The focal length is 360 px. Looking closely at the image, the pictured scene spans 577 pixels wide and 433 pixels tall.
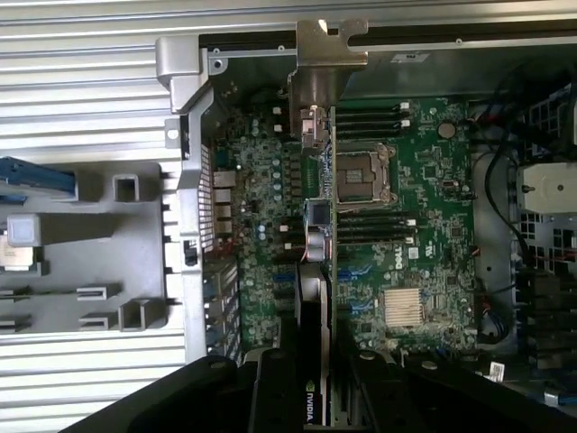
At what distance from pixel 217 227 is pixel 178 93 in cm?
16.4

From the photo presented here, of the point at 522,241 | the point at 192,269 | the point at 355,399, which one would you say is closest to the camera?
the point at 355,399

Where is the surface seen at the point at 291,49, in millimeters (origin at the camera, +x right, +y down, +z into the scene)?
(2, -131, 272)

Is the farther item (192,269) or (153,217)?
(153,217)

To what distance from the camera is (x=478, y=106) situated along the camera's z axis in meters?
0.423

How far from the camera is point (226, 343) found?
1.117ft

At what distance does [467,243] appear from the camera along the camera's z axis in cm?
42.5

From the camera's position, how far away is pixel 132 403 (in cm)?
8.6

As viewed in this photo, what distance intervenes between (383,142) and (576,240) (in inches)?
8.54

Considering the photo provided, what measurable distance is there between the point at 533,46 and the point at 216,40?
249 millimetres

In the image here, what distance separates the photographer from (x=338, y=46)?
15.0 cm

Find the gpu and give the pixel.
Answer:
[315, 271]

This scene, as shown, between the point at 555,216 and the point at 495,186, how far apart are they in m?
0.076

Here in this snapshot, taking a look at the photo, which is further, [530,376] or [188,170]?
[530,376]

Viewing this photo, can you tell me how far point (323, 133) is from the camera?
17.9 cm

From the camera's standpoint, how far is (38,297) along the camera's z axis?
0.437 m

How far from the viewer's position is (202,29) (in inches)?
17.19

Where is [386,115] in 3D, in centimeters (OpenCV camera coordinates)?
(11.4, -12.2, 41.6)
